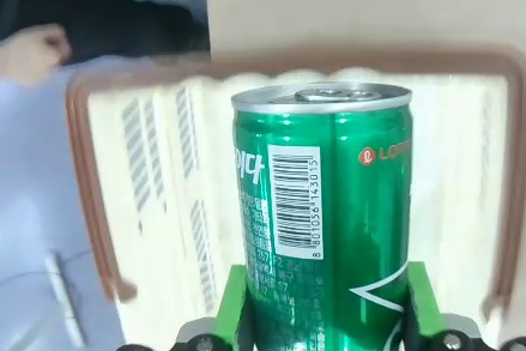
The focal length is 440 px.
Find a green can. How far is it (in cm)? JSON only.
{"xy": [322, 147], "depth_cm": 10.2}
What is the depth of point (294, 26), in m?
0.390
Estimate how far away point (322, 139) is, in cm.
10.2
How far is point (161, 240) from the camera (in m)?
0.327
